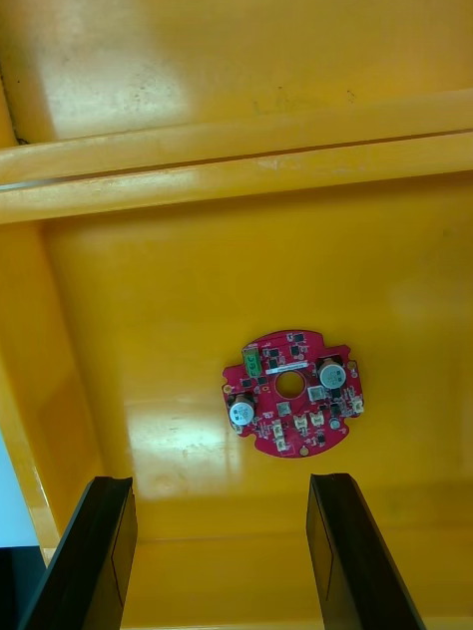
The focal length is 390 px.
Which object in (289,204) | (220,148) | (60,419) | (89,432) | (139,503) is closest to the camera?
(220,148)

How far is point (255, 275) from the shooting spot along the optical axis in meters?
0.25

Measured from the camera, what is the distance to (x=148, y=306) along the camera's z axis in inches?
10.12

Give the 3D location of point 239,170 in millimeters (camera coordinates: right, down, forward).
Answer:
(1, -62, 168)

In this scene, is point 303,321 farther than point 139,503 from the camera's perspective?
No

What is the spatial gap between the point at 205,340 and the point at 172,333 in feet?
0.07

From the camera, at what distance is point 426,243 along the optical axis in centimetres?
23.9

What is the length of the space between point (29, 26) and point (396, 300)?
0.27 m

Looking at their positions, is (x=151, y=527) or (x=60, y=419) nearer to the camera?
(x=60, y=419)

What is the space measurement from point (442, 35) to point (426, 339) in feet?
0.57

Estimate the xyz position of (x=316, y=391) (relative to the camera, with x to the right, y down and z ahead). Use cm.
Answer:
(5.3, 5.1, 26.4)

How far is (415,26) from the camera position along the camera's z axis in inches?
7.95

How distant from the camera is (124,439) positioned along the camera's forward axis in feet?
0.96

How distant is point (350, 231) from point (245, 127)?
4.07 inches

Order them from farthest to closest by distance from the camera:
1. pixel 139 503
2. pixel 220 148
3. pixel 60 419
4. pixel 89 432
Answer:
pixel 139 503, pixel 89 432, pixel 60 419, pixel 220 148

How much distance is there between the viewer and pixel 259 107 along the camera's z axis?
8.52 inches

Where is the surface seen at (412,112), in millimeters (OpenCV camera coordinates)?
(72, -83, 159)

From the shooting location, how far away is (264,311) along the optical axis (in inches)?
10.08

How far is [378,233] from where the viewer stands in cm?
23.7

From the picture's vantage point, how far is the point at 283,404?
268 mm

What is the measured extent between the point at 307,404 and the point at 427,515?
14.6cm

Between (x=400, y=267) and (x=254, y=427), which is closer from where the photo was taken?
(x=400, y=267)
